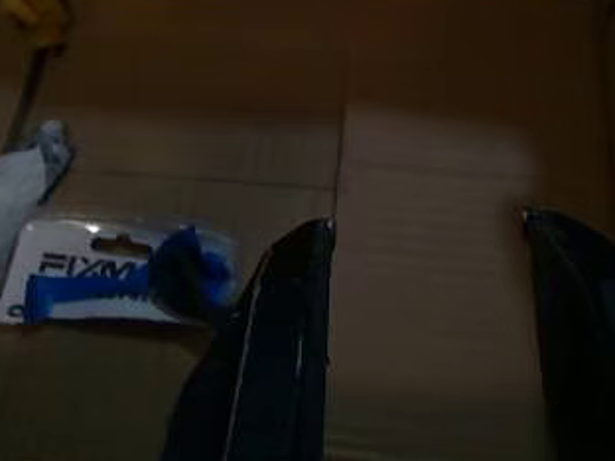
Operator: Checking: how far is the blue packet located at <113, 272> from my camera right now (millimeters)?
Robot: 358 mm
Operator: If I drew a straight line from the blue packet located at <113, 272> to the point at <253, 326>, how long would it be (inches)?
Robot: 11.2 in
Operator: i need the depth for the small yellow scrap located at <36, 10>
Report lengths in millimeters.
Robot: 404 mm
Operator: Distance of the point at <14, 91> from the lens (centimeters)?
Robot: 40.1 cm
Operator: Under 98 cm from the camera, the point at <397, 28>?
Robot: yes
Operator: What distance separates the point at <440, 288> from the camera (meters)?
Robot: 0.350 m
